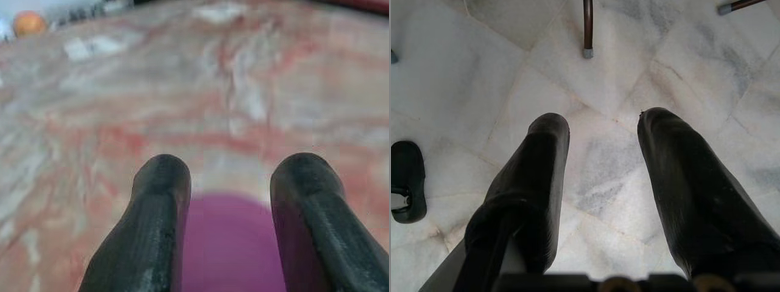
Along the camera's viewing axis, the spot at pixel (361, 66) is 46.7 cm out.
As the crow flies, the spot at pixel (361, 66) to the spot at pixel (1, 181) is 46.4 cm.
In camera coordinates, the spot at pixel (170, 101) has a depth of 44.4 cm.
